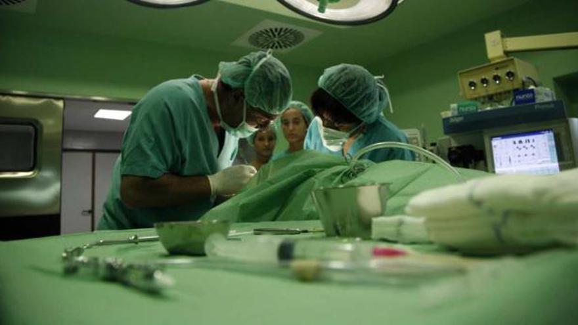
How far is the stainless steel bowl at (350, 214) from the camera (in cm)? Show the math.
Opposite edges: (312, 195), (387, 195)
Physical size ≈ 11.0 cm
Apparent size = 387 - 312 = 75 px
Focal length ≈ 400 px
Distance from the camera = focal length * physical size / apparent size = 400 * 11.0 / 75 = 58.7 cm
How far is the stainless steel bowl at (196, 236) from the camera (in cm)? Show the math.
Opposite edges: (156, 233), (228, 233)
Physical size ≈ 9.3 cm
Apparent size = 228 - 156 = 72 px
Distance from the camera = focal length * physical size / apparent size = 400 * 9.3 / 72 = 51.7 cm
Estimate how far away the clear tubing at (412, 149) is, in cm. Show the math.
Opposite edges: (350, 161), (462, 176)
Physical size ≈ 20.5 cm
Apparent size = sqrt((462 - 350)^2 + (176 - 161)^2) = 113 px
Distance from the camera = focal length * physical size / apparent size = 400 * 20.5 / 113 = 72.6 cm
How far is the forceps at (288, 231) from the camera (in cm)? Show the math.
Opposite edges: (252, 231), (323, 231)
Physical size ≈ 13.6 cm
Apparent size = 323 - 252 = 71 px
Distance from the camera = focal length * physical size / apparent size = 400 * 13.6 / 71 = 76.6 cm
